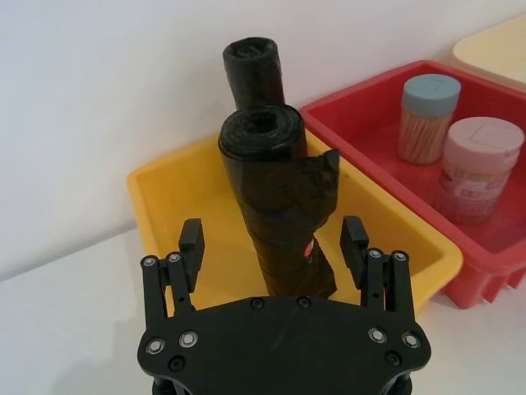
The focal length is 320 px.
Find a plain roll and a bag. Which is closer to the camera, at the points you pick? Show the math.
Plain roll: at (255, 75), depth ≈ 24.0 cm
Bag: at (276, 198), depth ≈ 15.9 cm
Depths: 15.9 < 24.0
Closer: bag
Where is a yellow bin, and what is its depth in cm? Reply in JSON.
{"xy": [165, 189], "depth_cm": 34.5}
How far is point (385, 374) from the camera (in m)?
0.092
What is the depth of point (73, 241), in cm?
36.8
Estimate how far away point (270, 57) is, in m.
0.236
